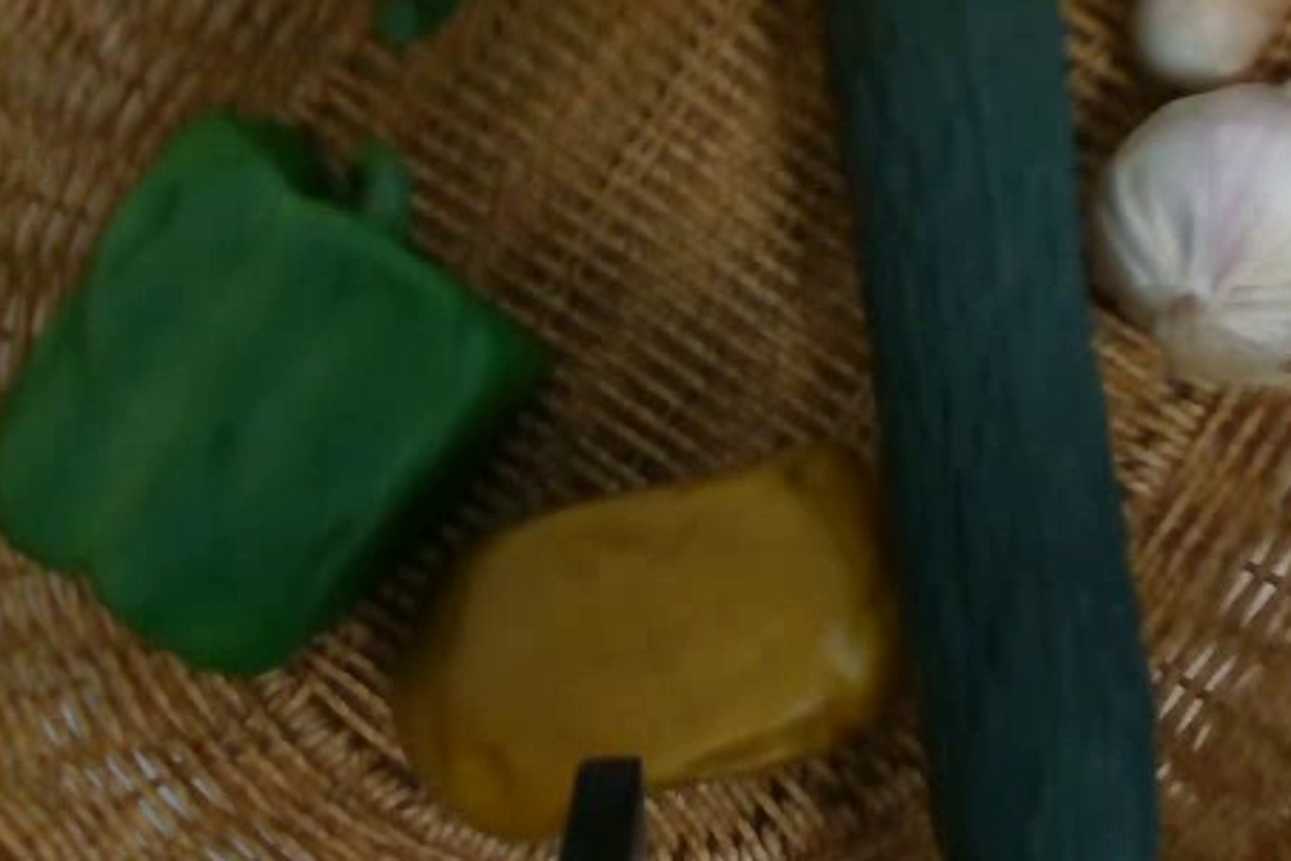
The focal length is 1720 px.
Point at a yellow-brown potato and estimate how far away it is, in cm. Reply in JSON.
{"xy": [656, 634], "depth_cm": 27.8}
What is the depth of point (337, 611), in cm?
28.7
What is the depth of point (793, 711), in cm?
27.9
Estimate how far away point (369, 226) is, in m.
0.265
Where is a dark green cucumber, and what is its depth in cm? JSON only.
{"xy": [996, 491], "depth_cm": 26.1}
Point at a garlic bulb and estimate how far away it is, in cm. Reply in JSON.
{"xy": [1241, 223], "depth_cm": 28.1}
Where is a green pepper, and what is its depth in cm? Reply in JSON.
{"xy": [240, 434], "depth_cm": 26.4}
